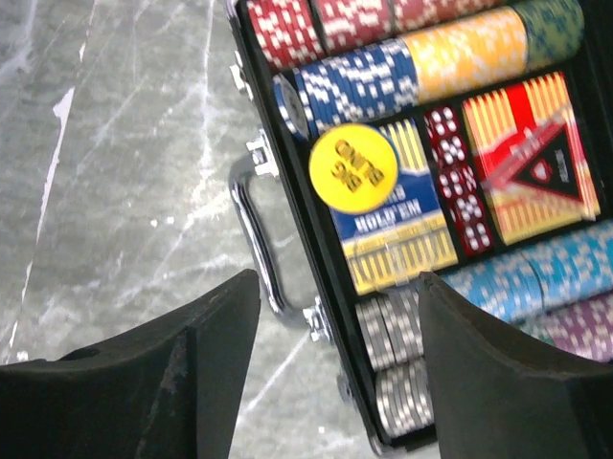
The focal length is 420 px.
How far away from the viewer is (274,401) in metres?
0.287

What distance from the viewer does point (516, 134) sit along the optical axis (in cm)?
24.2

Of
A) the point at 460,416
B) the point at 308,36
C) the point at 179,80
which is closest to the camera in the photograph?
the point at 460,416

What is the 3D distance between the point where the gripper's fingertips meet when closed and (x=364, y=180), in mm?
102

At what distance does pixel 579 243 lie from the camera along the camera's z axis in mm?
234

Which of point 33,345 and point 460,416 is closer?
point 460,416

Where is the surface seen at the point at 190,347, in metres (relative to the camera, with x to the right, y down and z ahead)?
(-0.024, 0.025, 0.090)

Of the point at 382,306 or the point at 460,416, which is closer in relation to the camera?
the point at 460,416

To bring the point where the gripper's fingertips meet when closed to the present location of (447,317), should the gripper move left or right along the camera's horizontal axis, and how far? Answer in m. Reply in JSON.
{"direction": "right", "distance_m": 0.023}

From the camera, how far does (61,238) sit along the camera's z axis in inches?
11.26

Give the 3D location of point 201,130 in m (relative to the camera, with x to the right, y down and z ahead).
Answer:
(-0.067, -0.064, 0.278)

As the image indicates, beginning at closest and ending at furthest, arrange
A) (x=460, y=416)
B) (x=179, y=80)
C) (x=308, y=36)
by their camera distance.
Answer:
(x=460, y=416) < (x=308, y=36) < (x=179, y=80)

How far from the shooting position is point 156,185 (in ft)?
0.924

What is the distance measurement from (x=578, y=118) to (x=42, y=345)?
1.218ft

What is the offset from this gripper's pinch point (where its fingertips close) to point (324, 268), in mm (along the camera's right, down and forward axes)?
(0, 5, 100)

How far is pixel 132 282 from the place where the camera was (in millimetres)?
286

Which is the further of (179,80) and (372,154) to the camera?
(179,80)

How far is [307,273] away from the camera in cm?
28.0

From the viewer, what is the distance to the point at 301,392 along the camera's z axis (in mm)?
286

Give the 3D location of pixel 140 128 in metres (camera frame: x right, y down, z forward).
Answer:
(-0.106, -0.065, 0.280)

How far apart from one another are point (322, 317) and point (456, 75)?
161 millimetres

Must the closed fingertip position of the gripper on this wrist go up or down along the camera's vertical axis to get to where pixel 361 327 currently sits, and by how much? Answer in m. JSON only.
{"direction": "down", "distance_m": 0.039}

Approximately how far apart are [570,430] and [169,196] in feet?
0.878

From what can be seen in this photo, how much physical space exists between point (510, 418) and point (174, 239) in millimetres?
253

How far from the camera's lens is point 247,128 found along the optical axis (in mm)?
277

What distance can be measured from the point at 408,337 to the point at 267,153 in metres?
0.133

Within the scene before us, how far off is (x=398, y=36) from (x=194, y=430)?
0.748ft
